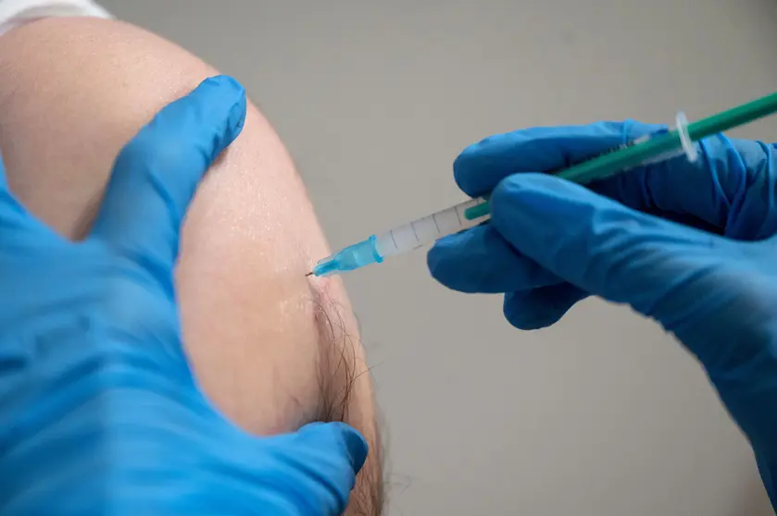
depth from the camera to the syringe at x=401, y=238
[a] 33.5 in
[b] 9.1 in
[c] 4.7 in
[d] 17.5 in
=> b
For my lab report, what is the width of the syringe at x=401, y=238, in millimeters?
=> 7 mm
